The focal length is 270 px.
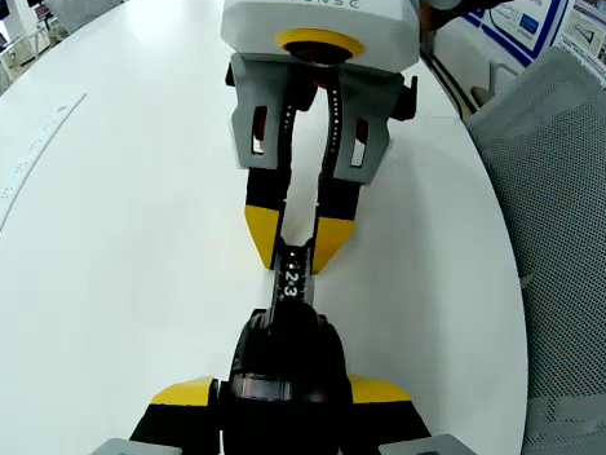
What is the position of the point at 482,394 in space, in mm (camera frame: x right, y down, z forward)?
(136, 121, 142)

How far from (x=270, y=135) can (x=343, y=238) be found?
74mm

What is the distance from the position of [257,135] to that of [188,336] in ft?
0.445

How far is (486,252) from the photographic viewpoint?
20.1 cm

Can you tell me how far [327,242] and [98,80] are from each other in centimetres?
52.6

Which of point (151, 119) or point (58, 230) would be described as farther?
point (151, 119)

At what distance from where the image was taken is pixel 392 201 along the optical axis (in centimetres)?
22.0

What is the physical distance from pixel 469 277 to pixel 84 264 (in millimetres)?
324

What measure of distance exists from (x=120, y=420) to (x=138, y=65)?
0.520m

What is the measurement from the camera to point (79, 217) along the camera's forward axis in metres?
0.203

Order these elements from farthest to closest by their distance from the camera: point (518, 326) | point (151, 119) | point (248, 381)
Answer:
point (151, 119) → point (518, 326) → point (248, 381)

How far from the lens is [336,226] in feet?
0.527

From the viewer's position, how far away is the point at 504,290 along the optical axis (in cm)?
18.4

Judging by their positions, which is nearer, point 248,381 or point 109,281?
point 248,381

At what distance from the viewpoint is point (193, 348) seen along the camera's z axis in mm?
156

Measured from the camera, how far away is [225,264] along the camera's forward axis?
0.187 m

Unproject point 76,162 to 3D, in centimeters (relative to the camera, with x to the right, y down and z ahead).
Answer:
(-27.2, -8.6, 24.2)

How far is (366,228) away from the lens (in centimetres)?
20.6

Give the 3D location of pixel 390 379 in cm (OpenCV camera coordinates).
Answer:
(5.8, 9.7, 15.2)

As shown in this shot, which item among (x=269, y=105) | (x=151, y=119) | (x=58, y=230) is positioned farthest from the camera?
(x=151, y=119)

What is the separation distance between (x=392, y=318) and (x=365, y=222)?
7.5 centimetres

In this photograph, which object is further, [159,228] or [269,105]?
[159,228]

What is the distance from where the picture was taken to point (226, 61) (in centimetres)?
34.2
